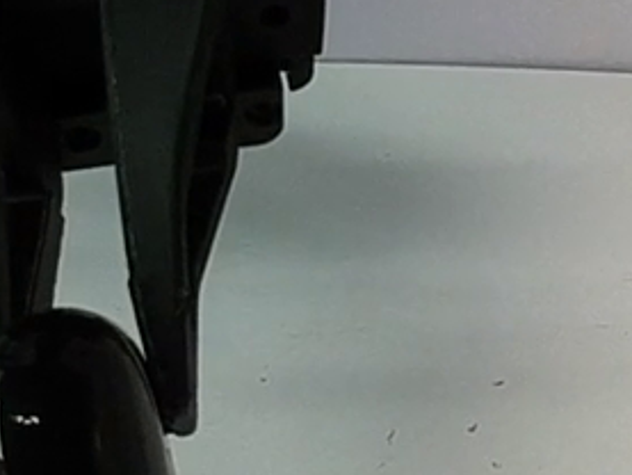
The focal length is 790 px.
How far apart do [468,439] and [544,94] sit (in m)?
0.32

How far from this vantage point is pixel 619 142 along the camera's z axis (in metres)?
0.59

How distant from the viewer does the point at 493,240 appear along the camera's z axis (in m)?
0.52

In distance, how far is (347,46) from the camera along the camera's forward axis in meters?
0.62

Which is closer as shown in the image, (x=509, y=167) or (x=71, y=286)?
(x=71, y=286)

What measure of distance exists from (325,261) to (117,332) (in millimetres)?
411

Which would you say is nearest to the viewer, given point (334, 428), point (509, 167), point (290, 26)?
point (290, 26)

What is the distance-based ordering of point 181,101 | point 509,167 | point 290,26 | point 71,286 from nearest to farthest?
point 181,101
point 290,26
point 71,286
point 509,167

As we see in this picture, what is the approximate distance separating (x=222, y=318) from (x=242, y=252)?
0.05 m

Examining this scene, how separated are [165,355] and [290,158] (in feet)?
1.50

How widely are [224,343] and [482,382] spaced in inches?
6.11

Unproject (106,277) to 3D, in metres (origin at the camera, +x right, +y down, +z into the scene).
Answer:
(-0.132, 0.026, 0.485)

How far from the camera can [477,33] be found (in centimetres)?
61.3

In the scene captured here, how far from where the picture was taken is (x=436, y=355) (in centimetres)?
46.8

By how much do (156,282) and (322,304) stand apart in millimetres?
378

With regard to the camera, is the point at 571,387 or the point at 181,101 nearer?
the point at 181,101

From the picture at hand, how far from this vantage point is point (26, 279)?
0.423 ft

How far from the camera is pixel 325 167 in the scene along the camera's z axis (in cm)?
55.7

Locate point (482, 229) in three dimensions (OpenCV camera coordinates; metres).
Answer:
(0.114, -0.005, 0.531)

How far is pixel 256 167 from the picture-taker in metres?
0.55

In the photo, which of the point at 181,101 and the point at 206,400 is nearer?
the point at 181,101

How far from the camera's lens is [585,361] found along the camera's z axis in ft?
1.54

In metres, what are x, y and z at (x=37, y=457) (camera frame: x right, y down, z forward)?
(-0.032, 0.026, 0.085)
